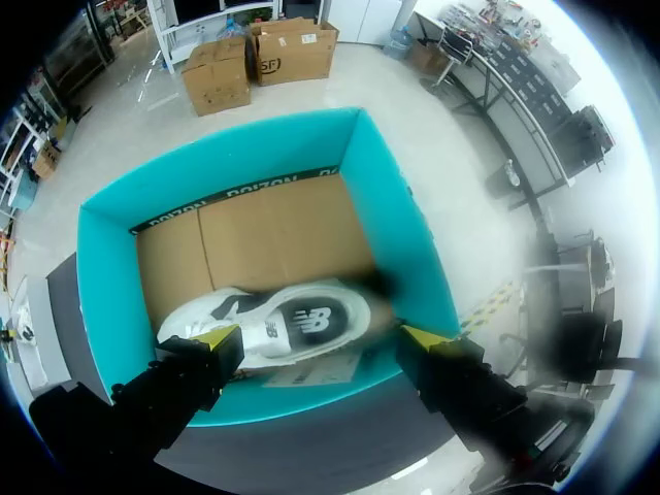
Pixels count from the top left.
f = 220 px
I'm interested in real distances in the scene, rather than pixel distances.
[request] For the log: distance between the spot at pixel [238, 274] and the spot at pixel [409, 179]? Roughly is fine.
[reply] It's about 133 centimetres.
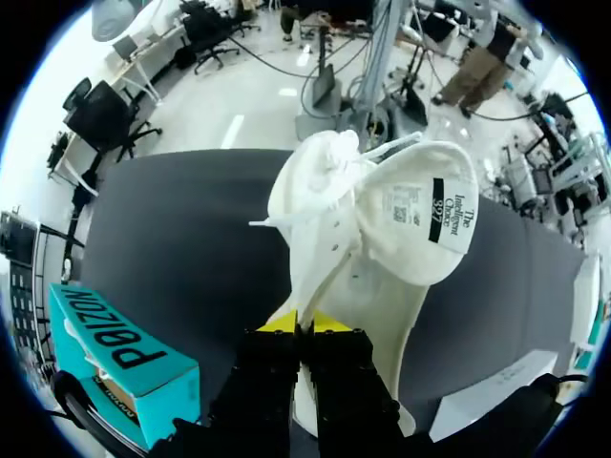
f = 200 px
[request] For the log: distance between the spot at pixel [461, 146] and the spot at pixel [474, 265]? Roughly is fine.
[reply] It's about 162 centimetres.
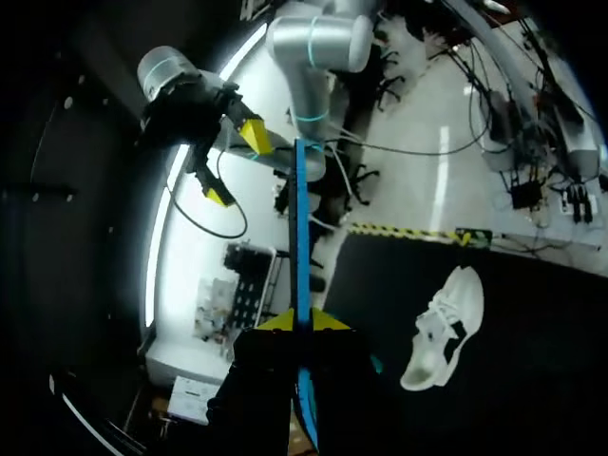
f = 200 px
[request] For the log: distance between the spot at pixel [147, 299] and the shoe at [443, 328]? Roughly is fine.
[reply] It's about 343 centimetres.
